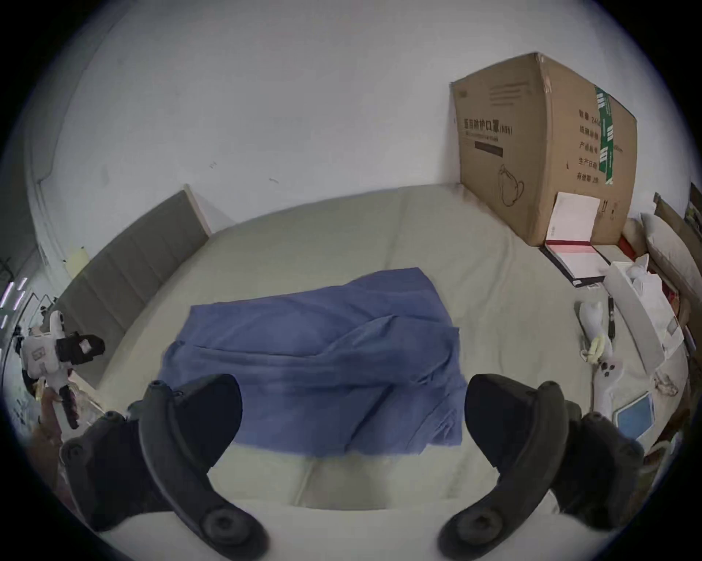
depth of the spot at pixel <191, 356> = 14.5 inches
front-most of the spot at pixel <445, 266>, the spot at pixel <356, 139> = The spot at pixel <445, 266>
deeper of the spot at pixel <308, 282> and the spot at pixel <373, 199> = The spot at pixel <373, 199>
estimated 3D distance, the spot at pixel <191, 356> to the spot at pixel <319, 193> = 35.5 inches
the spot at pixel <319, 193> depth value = 38.9 inches
